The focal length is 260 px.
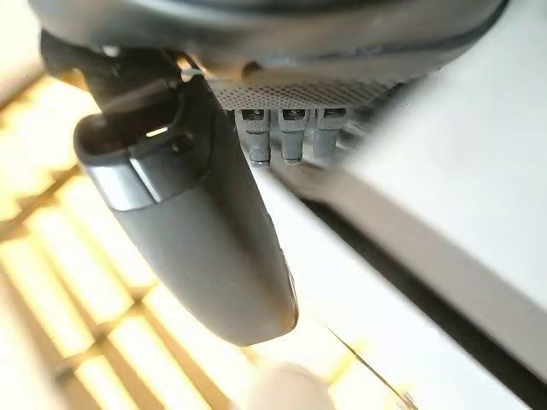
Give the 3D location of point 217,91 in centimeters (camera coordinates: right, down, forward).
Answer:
(-1.4, -3.1, 6.7)

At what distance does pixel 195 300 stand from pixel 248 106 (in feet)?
0.200

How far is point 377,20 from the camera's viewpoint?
0.141ft

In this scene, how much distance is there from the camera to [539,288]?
0.731ft

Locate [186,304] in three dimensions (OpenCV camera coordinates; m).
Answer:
(-0.026, 0.027, 0.077)

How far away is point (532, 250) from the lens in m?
0.238

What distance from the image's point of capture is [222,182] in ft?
0.187

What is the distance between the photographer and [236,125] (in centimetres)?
12.8

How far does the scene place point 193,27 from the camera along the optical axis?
4.2cm

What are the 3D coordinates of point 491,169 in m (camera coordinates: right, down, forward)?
(0.231, -0.046, 0.273)

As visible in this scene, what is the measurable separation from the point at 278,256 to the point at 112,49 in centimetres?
6.2

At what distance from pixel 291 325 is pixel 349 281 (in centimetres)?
14.3

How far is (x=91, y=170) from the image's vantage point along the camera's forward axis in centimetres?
5.0

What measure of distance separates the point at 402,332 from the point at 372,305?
0.029 meters

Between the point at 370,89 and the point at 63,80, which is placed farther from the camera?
the point at 370,89

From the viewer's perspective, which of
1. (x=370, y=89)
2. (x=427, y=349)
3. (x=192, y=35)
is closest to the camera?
(x=192, y=35)

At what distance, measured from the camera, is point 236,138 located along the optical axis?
62 mm

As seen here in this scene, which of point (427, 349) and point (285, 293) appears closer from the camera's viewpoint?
point (285, 293)

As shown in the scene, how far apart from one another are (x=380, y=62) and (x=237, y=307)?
2.90 inches

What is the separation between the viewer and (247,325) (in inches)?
3.42

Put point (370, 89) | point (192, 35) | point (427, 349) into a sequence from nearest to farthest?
point (192, 35)
point (370, 89)
point (427, 349)

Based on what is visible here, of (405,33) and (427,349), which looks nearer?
(405,33)

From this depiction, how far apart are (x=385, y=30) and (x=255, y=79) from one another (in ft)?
0.091
